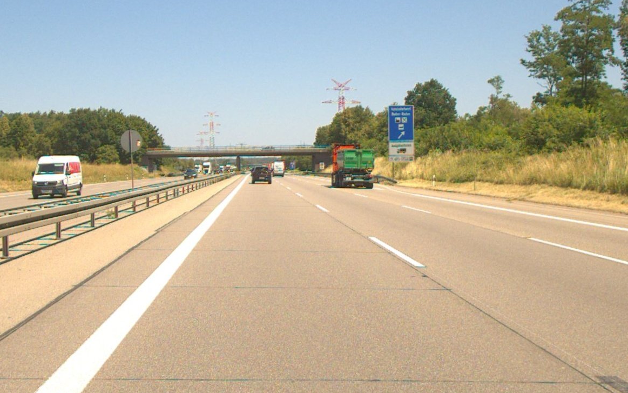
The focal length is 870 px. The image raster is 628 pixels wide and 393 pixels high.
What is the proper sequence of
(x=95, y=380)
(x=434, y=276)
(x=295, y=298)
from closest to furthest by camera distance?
(x=95, y=380) < (x=295, y=298) < (x=434, y=276)

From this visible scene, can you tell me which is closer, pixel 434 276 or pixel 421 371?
pixel 421 371

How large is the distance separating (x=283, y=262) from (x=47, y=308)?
17.8 ft

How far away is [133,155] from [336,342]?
23.6 metres

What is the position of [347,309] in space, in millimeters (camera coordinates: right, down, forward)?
(363, 1173, 9583)

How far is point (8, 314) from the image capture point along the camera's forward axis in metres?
8.91

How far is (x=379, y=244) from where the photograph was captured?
59.0ft

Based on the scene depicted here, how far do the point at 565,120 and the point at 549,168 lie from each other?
10185 millimetres

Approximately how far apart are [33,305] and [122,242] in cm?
828

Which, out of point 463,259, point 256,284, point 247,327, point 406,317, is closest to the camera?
point 247,327

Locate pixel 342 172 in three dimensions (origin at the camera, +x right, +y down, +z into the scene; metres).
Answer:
(2.44, -2.03, 76.28)

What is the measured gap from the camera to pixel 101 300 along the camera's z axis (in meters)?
10.1

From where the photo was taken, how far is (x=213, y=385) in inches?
243

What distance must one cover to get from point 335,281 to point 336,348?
4611 mm

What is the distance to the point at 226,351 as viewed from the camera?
7.33m

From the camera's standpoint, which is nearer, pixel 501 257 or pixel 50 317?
pixel 50 317

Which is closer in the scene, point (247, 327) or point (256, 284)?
point (247, 327)

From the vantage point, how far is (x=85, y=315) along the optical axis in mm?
8955

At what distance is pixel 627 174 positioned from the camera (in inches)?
1527

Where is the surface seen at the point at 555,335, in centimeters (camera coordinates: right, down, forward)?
(225, 124, 832)

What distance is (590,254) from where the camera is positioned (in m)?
16.3

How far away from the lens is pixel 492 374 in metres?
6.64

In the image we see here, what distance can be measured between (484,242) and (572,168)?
2947cm
